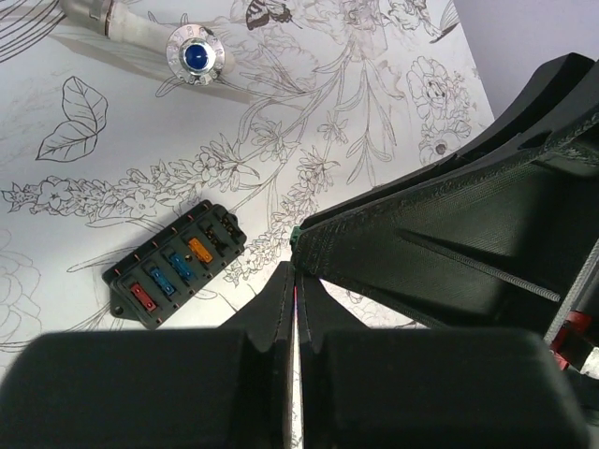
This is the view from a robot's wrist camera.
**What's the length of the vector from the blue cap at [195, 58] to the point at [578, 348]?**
24.7 cm

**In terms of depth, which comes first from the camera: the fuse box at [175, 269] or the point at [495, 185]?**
the point at [495, 185]

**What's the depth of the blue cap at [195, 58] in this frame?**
23.8 cm

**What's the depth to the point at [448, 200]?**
11.4 cm

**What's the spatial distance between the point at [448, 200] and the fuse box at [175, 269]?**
18.9 cm

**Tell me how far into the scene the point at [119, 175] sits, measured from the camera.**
26.4 cm

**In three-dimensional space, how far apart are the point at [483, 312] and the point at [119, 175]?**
24.8 cm

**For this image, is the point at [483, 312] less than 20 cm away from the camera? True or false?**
true

